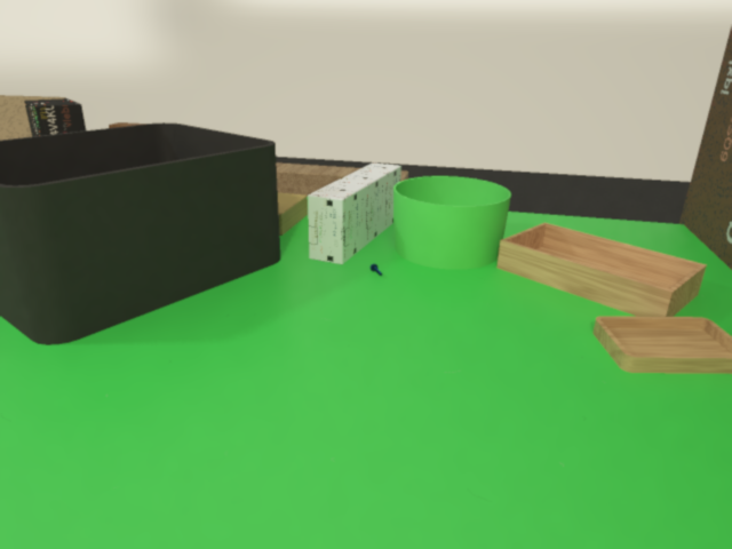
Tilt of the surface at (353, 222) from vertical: 0°
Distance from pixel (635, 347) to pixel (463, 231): 0.166m
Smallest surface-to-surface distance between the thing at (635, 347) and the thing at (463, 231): 0.127m
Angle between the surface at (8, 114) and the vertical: 45°
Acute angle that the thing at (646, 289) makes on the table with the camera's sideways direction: 46°
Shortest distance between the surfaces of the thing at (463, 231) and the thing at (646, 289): 0.007m
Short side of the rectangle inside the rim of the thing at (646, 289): 0.070m
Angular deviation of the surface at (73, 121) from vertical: 0°
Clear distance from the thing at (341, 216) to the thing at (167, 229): 0.026m
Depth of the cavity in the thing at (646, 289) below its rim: 0.023m
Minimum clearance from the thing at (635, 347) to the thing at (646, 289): 0.008m
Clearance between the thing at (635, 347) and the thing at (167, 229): 0.268m
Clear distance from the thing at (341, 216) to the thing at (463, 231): 0.021m
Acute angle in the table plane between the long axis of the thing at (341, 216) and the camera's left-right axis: 67°
